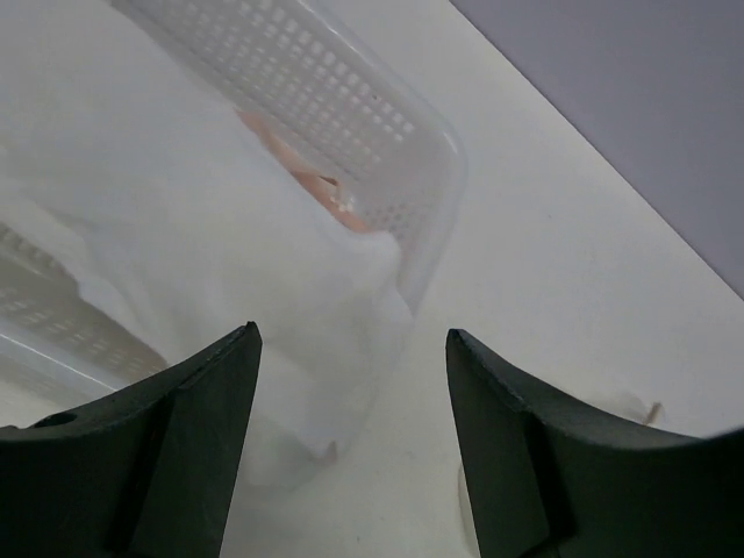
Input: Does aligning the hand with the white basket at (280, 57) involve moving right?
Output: No
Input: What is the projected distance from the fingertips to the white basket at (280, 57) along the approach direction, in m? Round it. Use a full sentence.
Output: Only counting the approach direction, the white basket at (280, 57) is forward of the fingertip plane by 0.25 metres.
